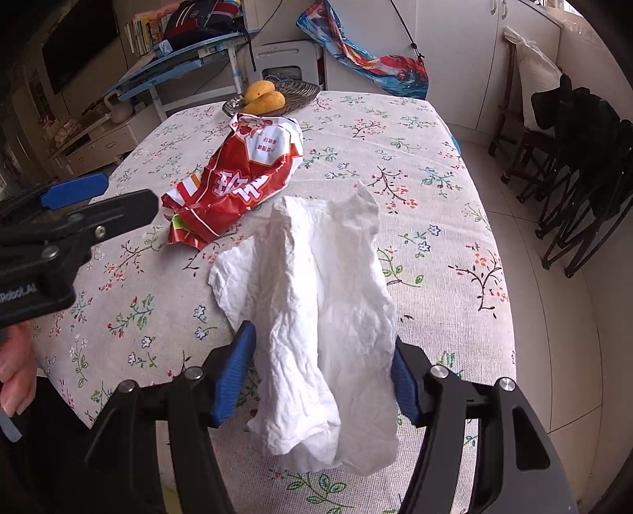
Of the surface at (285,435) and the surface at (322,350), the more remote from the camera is the surface at (322,350).
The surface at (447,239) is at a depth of 152 millimetres.
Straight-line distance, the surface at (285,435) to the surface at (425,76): 1192 millimetres.
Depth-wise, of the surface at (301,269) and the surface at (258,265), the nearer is the surface at (301,269).
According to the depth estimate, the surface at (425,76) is 729 millimetres from the camera.
